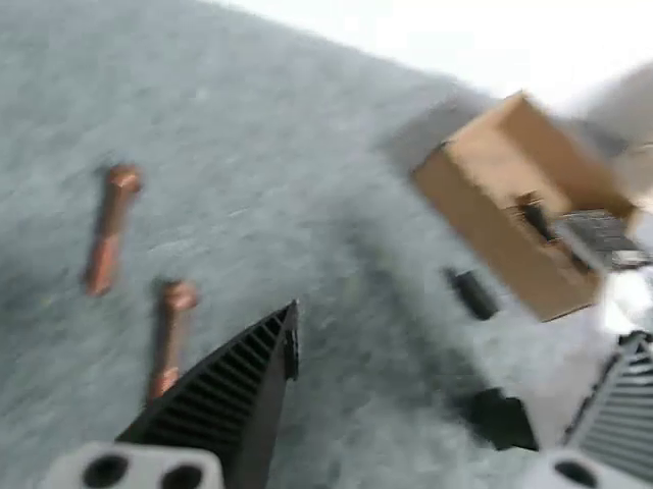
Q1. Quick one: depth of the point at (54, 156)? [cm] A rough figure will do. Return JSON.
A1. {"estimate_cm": 25}

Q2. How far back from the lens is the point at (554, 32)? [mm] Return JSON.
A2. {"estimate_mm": 431}

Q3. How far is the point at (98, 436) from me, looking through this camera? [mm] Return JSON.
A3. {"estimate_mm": 198}

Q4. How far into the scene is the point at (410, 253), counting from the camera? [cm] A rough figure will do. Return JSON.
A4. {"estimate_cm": 33}

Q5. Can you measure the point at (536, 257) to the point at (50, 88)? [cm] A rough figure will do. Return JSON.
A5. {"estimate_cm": 33}

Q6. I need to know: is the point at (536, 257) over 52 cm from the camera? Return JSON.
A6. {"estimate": false}

